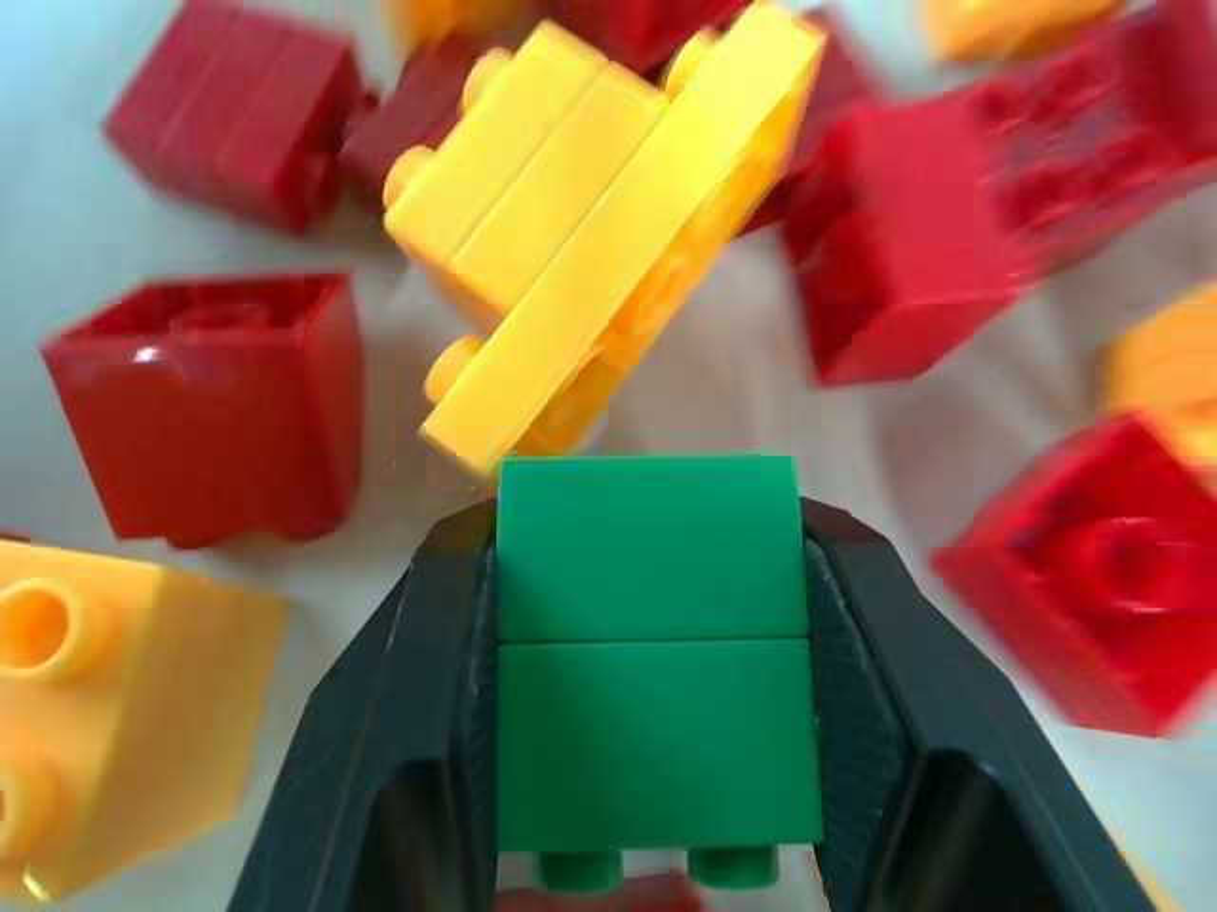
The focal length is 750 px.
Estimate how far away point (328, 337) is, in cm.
10.4
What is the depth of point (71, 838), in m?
0.075
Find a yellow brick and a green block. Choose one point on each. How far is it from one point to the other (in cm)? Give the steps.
Yellow brick: pixel (137, 665), depth ≈ 8.2 cm
Green block: pixel (632, 550), depth ≈ 8.0 cm
Offset across the image ≈ 5.6 cm
Depth offset = 8.2 - 8.0 = 0.2 cm
Distance = √(offset across the image² + depth offset²) = √(5.6² + 0.2²) = 5.6 cm
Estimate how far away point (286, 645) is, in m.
0.115
